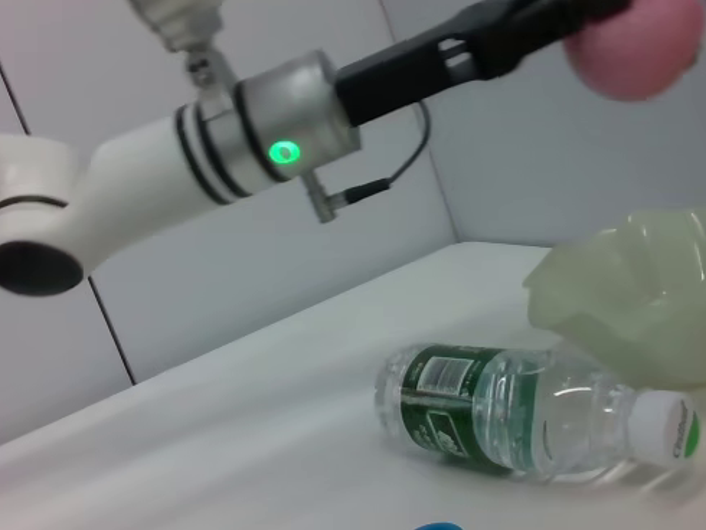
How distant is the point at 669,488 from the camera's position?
0.389 meters

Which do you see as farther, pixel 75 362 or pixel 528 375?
pixel 75 362

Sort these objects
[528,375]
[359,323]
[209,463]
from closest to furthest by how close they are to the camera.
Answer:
[528,375] → [209,463] → [359,323]

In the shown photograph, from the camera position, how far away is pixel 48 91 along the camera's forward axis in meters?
0.808

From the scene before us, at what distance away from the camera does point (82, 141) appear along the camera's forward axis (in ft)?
2.706

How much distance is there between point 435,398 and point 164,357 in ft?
1.594

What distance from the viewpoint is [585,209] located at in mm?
767

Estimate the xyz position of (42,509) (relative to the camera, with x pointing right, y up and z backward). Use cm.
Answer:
(-21.1, -16.7, -60.5)

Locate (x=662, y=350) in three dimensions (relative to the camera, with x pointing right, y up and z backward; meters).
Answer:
(0.156, -0.043, -0.441)

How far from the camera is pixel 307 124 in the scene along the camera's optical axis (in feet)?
1.540

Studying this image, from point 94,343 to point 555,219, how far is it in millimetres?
456

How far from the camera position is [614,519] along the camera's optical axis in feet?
1.246

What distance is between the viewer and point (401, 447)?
0.518 metres

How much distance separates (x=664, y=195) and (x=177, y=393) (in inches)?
17.16

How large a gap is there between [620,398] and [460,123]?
0.528 metres

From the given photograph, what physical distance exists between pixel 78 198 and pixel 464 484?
0.270 meters

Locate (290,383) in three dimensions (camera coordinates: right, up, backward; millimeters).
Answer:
(-50, -94, -692)

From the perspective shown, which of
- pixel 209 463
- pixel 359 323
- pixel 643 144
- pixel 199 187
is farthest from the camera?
pixel 359 323

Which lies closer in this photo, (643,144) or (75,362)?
(643,144)

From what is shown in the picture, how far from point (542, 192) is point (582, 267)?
240 mm

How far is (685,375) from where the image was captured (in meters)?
0.453

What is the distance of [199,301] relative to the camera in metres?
0.884

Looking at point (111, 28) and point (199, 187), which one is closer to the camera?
point (199, 187)
